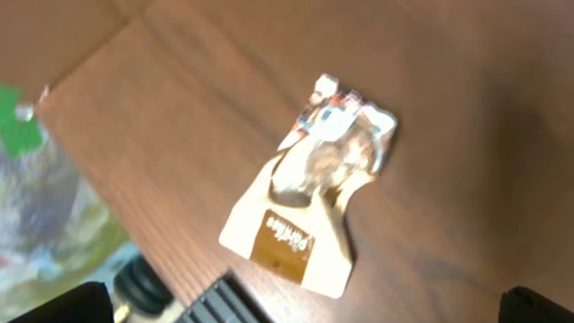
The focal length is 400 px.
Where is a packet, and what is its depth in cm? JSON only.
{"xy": [284, 228], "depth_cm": 42.6}
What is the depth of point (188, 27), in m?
0.52
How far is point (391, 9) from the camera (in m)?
0.50
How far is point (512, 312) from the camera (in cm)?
8.9
